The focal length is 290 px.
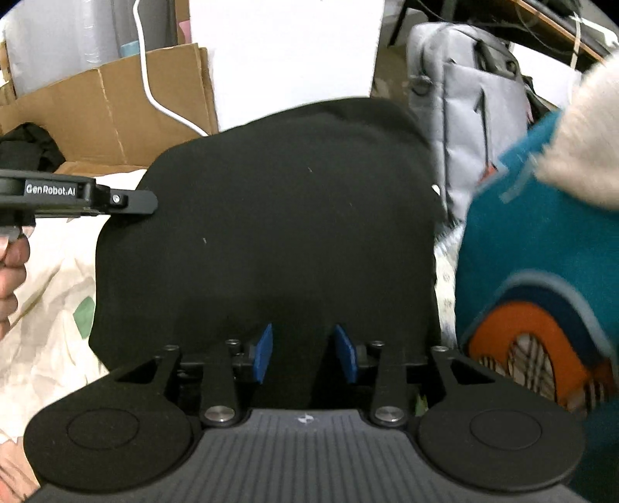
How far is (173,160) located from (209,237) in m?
0.107

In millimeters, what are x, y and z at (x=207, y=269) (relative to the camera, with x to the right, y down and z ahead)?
(-68, 5, 187)

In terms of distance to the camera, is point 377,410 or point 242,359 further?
point 242,359

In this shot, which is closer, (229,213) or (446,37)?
(229,213)

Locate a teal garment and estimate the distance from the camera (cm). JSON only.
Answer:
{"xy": [534, 248], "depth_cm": 11.4}

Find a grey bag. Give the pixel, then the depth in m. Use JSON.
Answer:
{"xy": [468, 116], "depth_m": 0.285}

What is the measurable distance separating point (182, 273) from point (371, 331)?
0.132 metres

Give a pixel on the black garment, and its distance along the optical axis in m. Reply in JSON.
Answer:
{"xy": [267, 240], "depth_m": 0.194}

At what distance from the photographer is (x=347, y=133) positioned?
9.61 inches

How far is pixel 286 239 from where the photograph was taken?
19.4 cm

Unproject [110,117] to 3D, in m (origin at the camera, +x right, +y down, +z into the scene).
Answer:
(-0.351, -0.258, 0.374)

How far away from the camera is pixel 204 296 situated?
182 mm

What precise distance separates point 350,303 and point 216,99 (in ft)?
1.060

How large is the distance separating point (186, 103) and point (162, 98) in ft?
0.137

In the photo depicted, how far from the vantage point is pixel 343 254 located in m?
0.192

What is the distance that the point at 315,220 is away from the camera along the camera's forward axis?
19.9 cm

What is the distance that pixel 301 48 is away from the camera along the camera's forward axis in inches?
10.46

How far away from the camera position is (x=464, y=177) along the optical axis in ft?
1.060

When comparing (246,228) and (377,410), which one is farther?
(246,228)

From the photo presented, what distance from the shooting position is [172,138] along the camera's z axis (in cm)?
38.5
